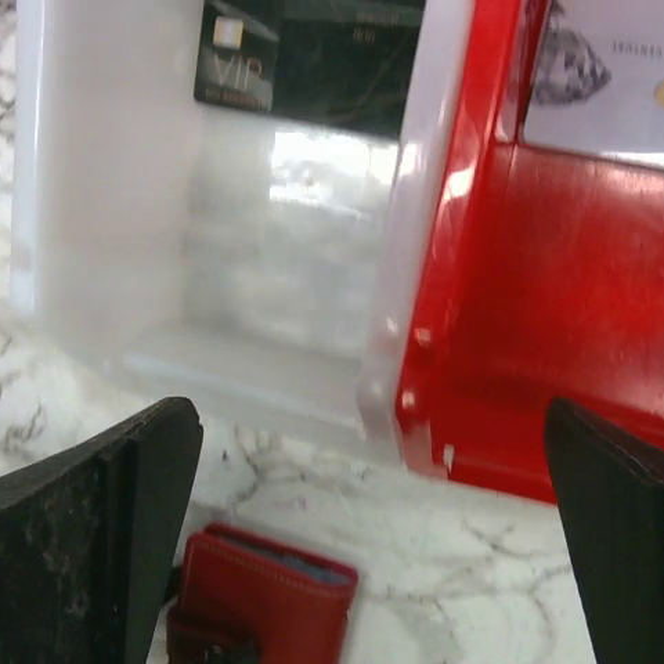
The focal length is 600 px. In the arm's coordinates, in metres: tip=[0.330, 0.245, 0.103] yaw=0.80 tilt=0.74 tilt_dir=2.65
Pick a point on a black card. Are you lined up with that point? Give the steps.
Black card: pixel (306, 61)
Going straight down, the gripper lands at: (378, 402)
Gap right in the image ≈ -0.045 m
Gap up in the image ≈ 0.107 m
Image right, in the arm's axes = (cos(yaw), sin(yaw)) = (cos(0.80), sin(0.80)) = (0.697, 0.717)
Image up, in the arm's axes = (-sin(yaw), cos(yaw)) = (-0.717, 0.697)
Move = gap right × image right + gap up × image up = -0.045 × (0.697, 0.717) + 0.107 × (-0.717, 0.697) = (-0.108, 0.042) m
Goal = tip + move = (0.330, 0.245) + (-0.108, 0.042) = (0.222, 0.287) m
Length of the move = √((-0.108)² + 0.042²) = 0.116 m
Lined up (within 0.02 m)? 0.116 ≥ 0.02, so no
